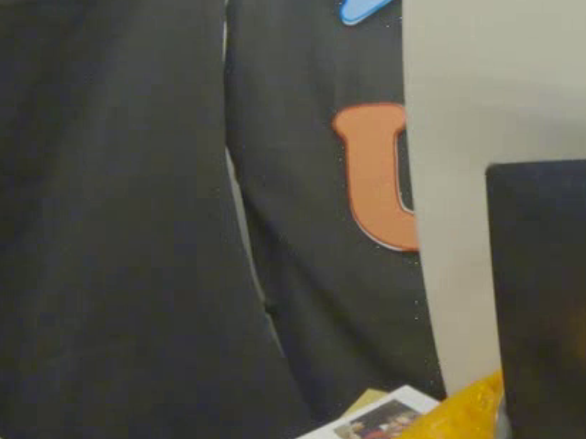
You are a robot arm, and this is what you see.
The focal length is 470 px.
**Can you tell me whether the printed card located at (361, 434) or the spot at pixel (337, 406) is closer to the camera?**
the printed card located at (361, 434)

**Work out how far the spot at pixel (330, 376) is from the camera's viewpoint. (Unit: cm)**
roughly 102.3cm

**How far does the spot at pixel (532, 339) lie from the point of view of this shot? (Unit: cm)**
roughly 10.8cm

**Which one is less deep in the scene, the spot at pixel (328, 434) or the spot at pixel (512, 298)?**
the spot at pixel (512, 298)

